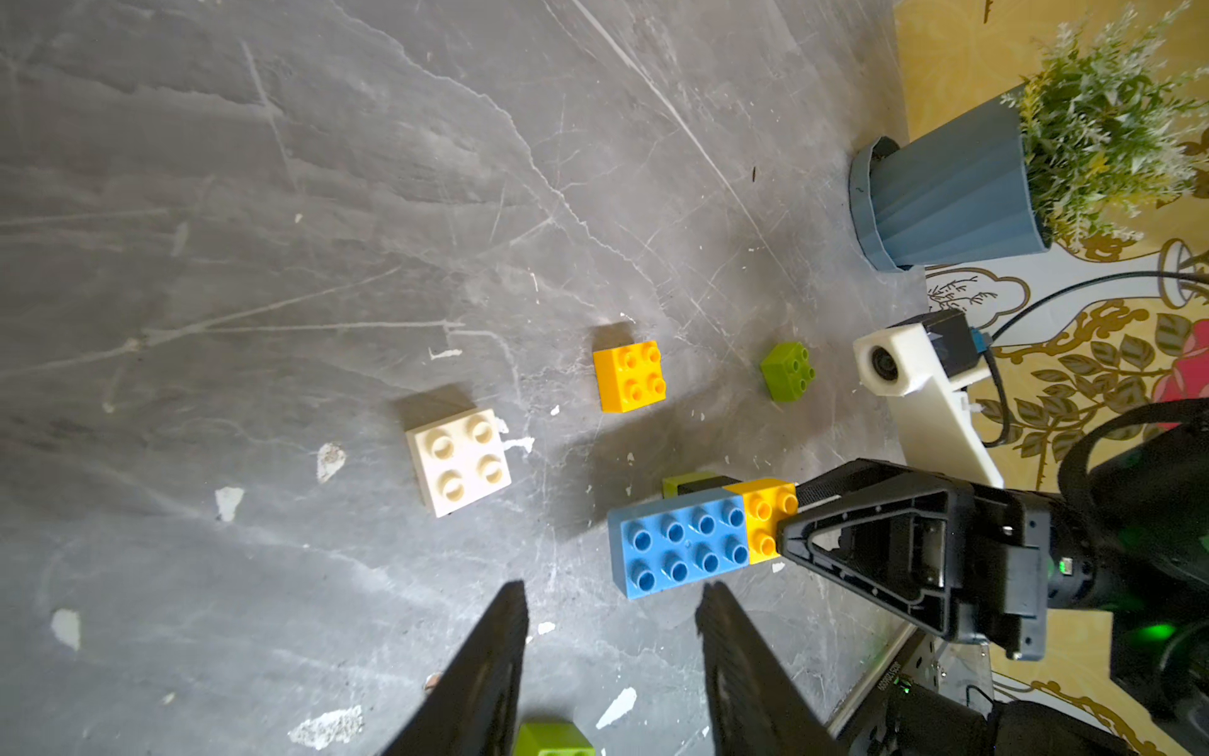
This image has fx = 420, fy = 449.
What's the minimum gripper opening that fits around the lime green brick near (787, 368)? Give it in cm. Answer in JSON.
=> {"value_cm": 3.6}
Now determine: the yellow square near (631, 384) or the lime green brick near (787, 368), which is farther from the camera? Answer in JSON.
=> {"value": "lime green brick"}
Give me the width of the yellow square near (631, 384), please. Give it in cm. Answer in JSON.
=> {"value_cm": 3.5}
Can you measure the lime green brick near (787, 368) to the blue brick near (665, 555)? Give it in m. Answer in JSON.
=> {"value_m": 0.179}
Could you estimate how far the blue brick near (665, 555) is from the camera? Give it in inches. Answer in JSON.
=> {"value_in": 7.2}
